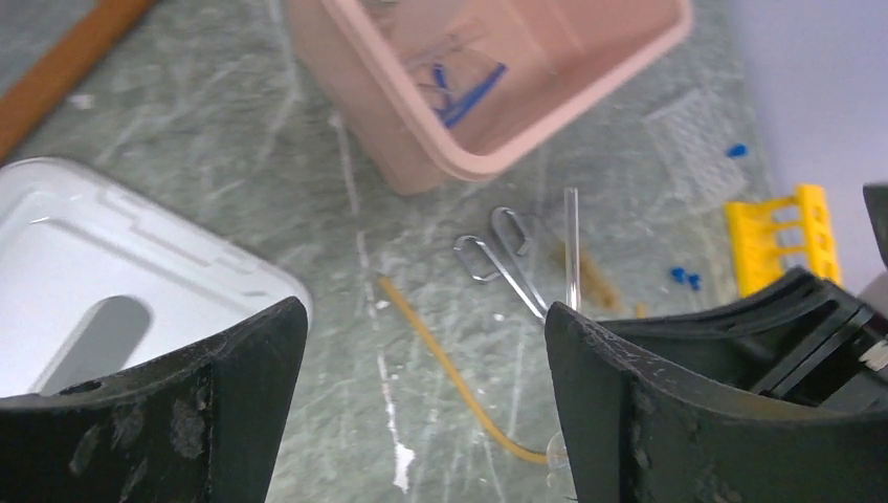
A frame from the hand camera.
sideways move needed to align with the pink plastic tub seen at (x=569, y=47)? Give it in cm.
13.3 right
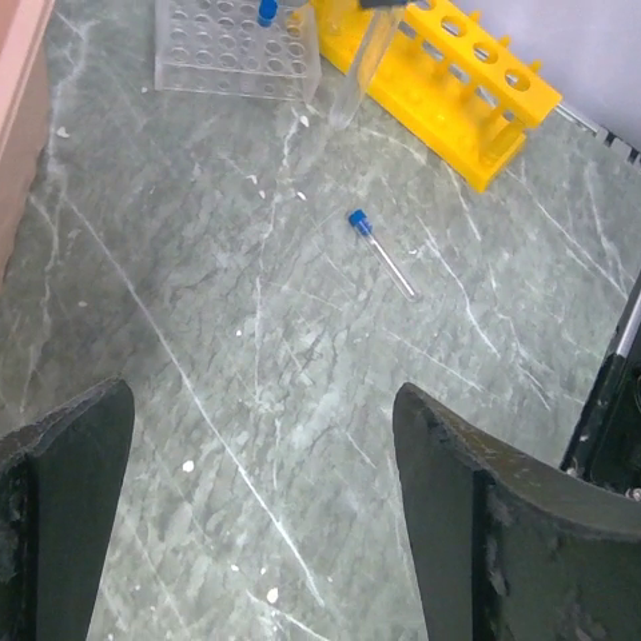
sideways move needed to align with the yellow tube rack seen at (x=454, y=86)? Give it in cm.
15.0 right
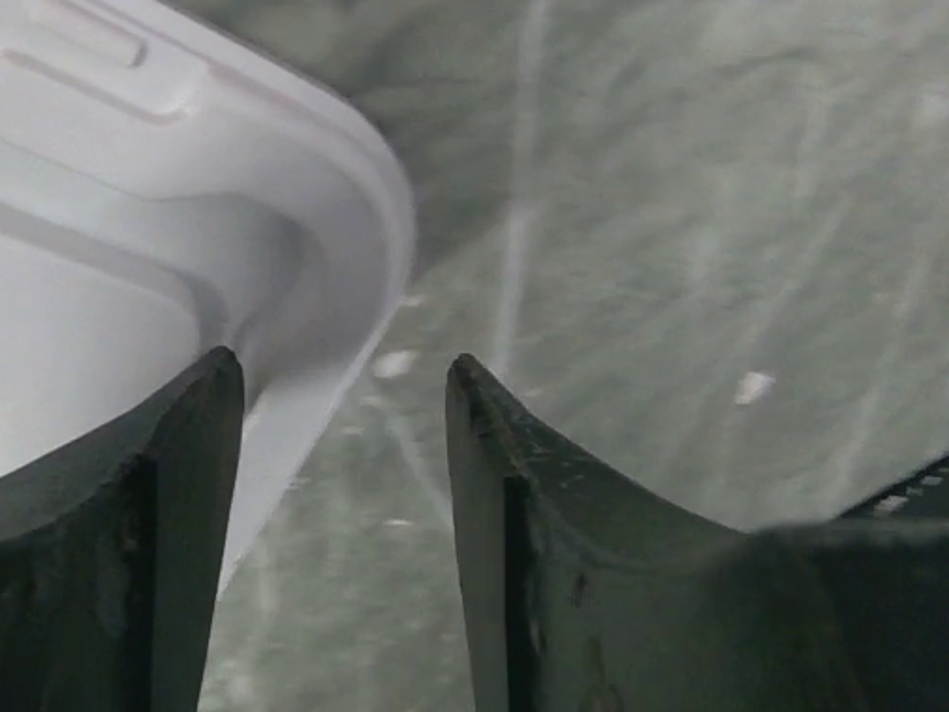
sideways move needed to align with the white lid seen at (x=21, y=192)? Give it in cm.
5.4 left
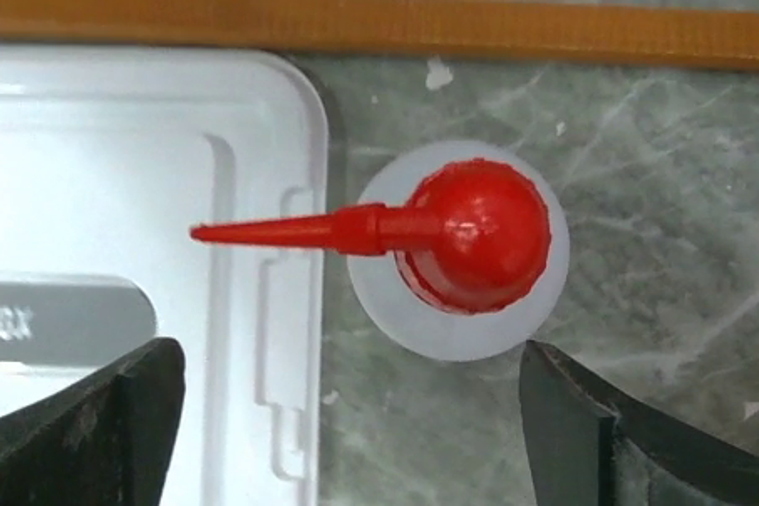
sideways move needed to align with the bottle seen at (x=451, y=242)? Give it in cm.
2.0 right
